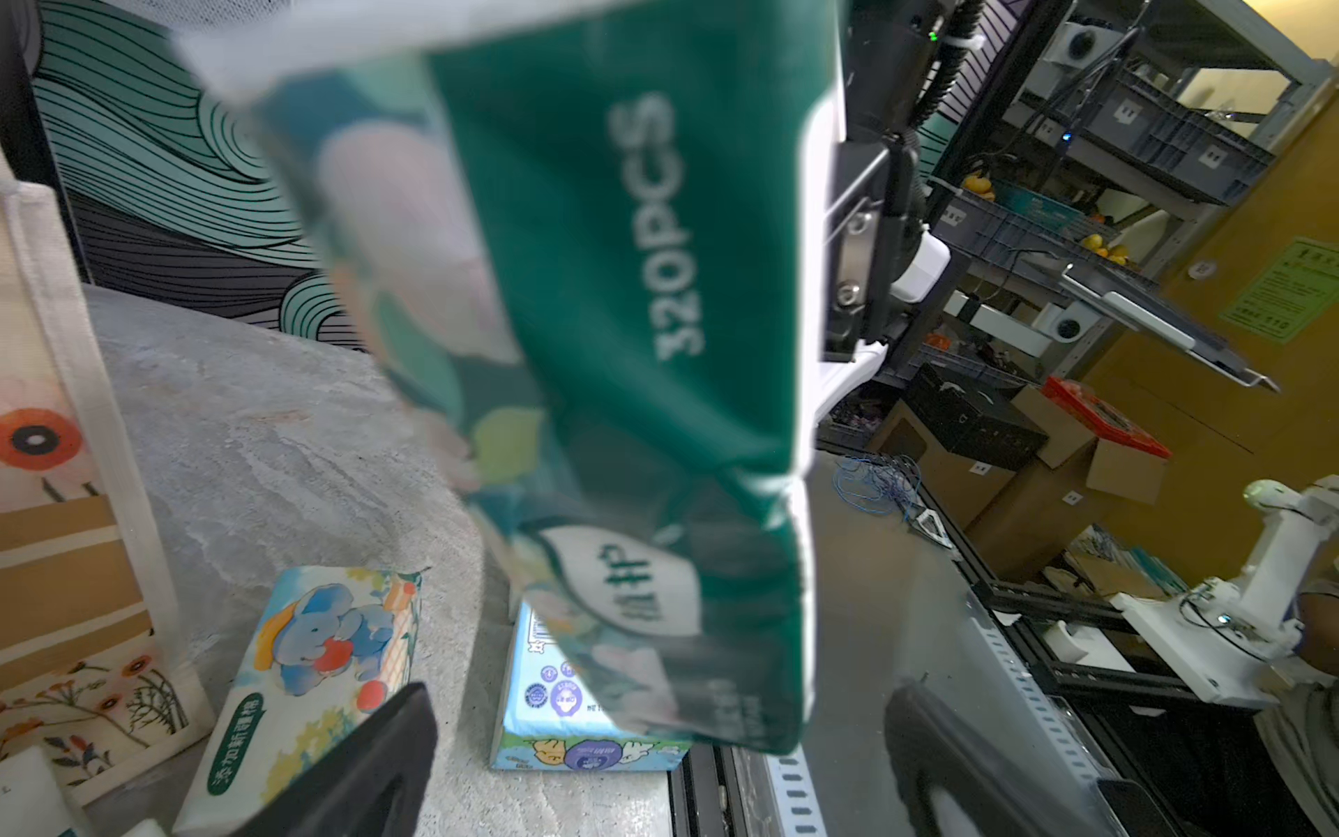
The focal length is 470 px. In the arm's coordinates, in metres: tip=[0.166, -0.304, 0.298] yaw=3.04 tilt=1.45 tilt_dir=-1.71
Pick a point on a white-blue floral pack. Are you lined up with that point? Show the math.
White-blue floral pack: at (555, 727)
Going straight down, the gripper lands at: (661, 692)
Offset right in the image ≈ 0.001 m
Offset up in the image ≈ 0.101 m (as if seen from straight overhead; perspective puts the point's pixel below the landing spot)
Image right, in the arm's axes = (cos(yaw), sin(yaw)) = (cos(3.04), sin(3.04)) = (-0.995, 0.101)
Image up, in the arm's axes = (-sin(yaw), cos(yaw)) = (-0.101, -0.995)
Move = offset right × image right + offset up × image up = 0.001 × (-0.995, 0.101) + 0.101 × (-0.101, -0.995) = (-0.011, -0.100) m
Target = tip + move = (0.166, -0.304) + (-0.011, -0.100) = (0.155, -0.404) m
Length of the move = √((-0.011)² + (-0.100)²) = 0.101 m
Lined up (within 0.02 m)? 0.101 ≥ 0.02, so no
